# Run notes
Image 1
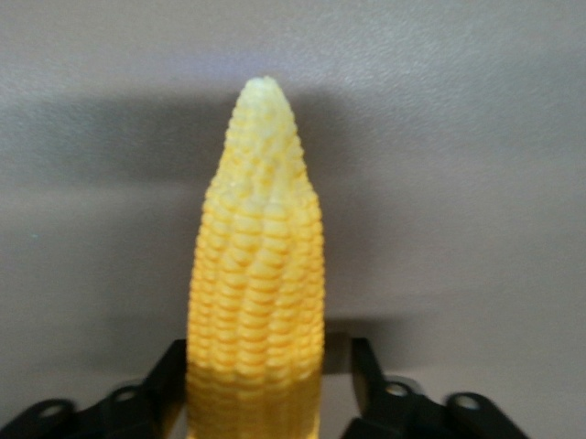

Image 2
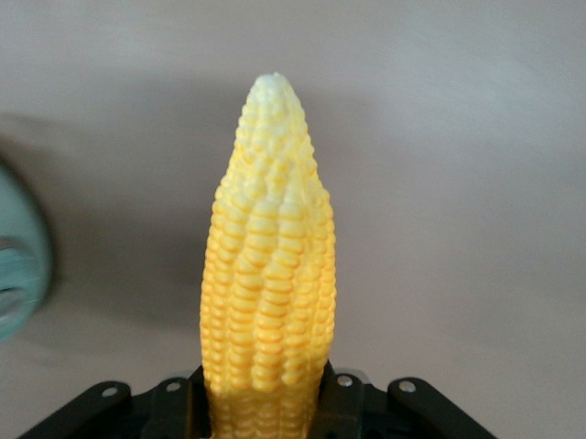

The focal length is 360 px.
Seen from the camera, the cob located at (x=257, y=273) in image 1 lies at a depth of 0.10m.
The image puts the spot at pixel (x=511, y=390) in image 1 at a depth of 0.16m.
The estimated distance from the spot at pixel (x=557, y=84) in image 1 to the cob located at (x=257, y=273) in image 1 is 0.12m.
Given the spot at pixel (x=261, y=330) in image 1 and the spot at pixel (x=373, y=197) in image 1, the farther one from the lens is the spot at pixel (x=373, y=197) in image 1.
